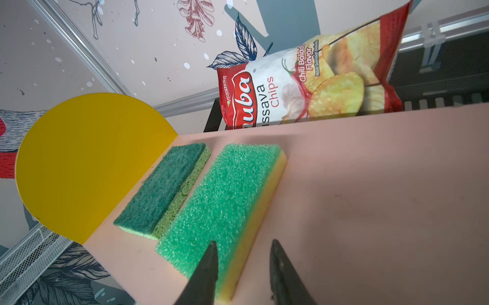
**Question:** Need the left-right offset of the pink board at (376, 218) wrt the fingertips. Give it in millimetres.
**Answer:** right: 83 millimetres

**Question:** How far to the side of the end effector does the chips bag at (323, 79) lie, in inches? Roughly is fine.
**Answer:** right: 4 inches

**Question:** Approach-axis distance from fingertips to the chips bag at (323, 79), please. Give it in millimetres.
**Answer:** 160 millimetres

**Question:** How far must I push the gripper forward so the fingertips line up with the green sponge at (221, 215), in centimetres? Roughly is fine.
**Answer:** 4 centimetres

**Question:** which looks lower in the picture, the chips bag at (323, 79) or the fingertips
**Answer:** the fingertips

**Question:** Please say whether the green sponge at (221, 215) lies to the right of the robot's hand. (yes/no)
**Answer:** no

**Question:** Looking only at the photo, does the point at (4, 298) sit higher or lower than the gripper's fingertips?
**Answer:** lower

